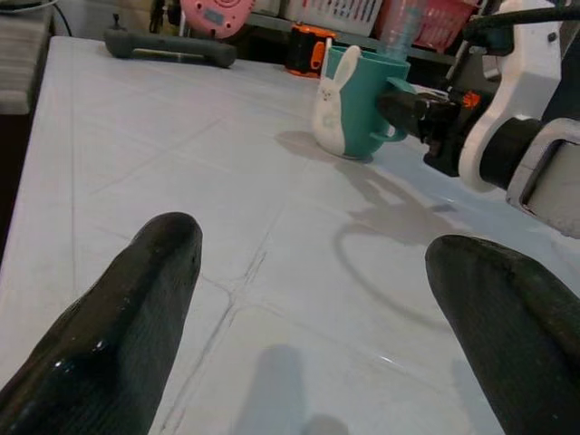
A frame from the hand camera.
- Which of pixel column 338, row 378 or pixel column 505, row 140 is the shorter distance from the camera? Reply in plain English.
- pixel column 338, row 378
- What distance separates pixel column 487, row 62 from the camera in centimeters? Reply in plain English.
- I'd estimate 23.0cm.
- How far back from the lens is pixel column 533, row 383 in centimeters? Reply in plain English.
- Depth: 6.5cm.
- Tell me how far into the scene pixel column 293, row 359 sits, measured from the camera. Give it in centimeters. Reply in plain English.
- Depth: 15.5cm.
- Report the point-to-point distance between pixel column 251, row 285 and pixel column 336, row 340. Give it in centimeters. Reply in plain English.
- Just about 5.1cm.
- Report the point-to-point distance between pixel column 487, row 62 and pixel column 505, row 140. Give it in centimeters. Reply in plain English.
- About 5.2cm.
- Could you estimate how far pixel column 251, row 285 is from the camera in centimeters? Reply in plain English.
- About 18.9cm.
